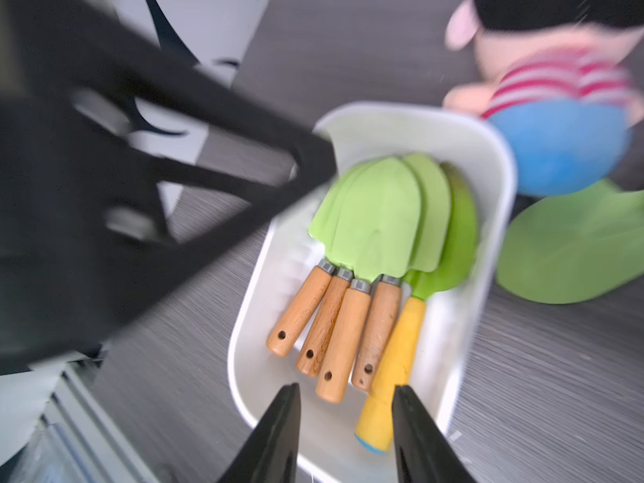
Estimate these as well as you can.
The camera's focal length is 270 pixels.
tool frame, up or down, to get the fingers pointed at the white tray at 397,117 up
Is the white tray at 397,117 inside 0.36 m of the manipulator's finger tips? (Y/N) Y
